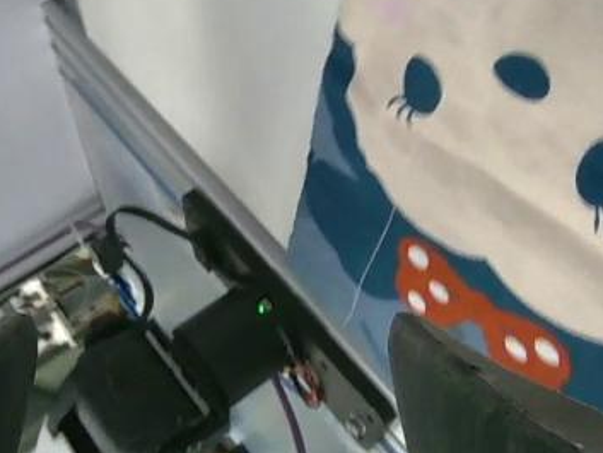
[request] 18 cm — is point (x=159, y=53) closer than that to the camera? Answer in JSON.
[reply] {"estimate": false}
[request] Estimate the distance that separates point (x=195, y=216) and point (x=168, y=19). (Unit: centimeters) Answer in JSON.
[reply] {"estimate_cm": 14.7}
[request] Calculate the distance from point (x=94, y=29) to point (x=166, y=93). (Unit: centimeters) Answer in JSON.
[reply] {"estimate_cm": 9.2}
